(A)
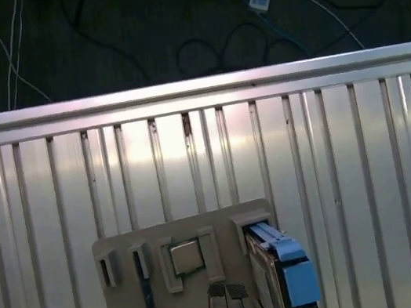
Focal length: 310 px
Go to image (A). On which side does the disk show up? right
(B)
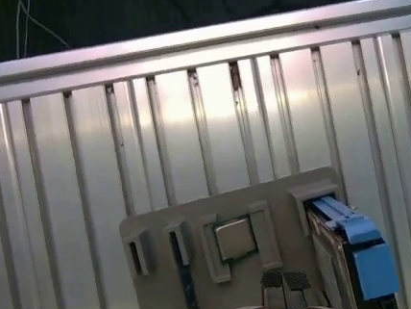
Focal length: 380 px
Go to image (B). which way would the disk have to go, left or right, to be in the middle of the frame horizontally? left
